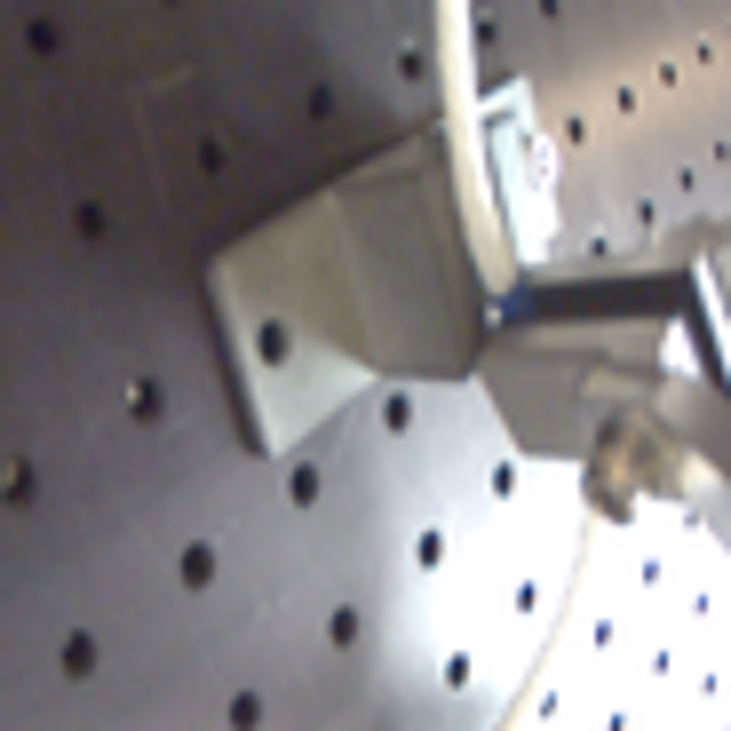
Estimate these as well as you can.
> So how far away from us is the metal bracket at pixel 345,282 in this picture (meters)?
Around 0.158 m.
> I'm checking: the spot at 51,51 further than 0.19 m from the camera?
No.
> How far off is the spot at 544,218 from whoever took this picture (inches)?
Around 7.7 in.
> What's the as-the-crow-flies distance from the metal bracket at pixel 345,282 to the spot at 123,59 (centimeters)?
Around 5.2 cm.
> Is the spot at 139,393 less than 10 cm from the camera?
No.
